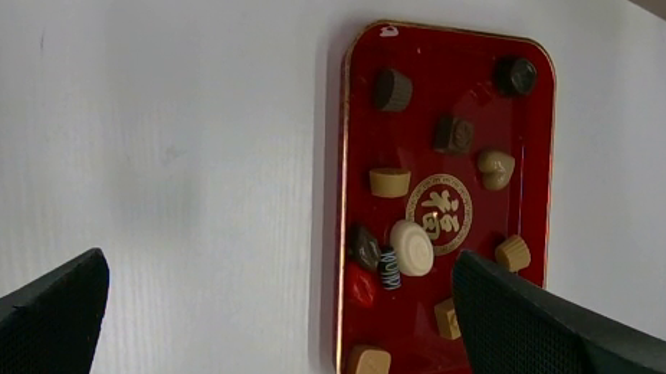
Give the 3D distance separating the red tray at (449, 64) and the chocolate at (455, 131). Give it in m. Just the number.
0.047
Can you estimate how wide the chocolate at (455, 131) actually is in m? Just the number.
0.026
